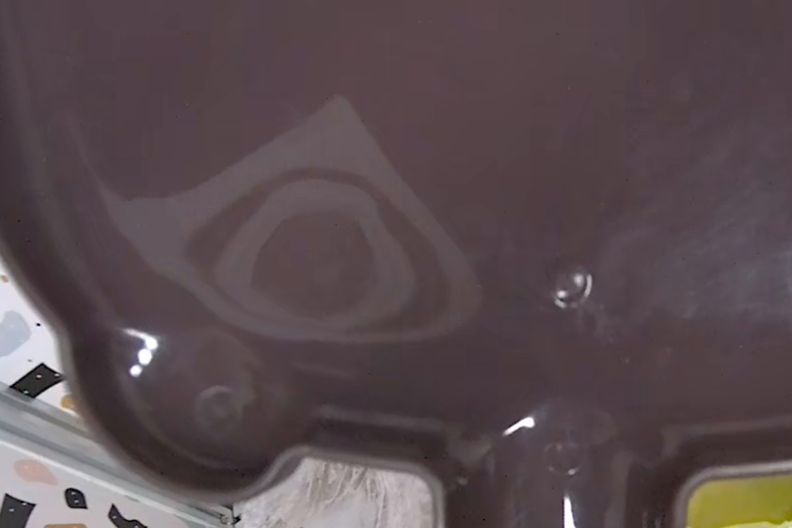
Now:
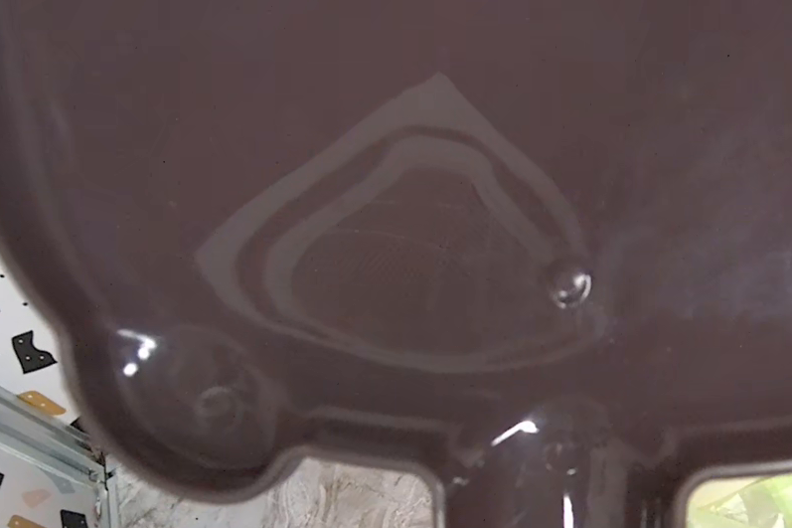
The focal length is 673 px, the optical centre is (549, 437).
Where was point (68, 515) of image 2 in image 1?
out of view
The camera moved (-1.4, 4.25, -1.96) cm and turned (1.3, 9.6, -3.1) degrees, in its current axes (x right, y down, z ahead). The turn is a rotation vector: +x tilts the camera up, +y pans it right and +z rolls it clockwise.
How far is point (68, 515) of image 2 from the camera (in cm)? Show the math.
Match in image 1: out of view, so can't triangulate
Depth ≈ 65.9 cm
